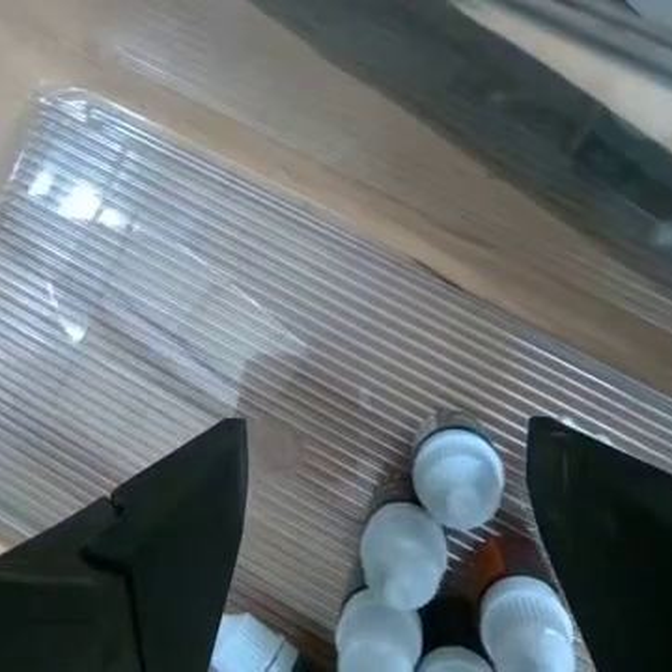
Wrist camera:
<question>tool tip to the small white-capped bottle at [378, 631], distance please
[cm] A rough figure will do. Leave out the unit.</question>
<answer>4</answer>
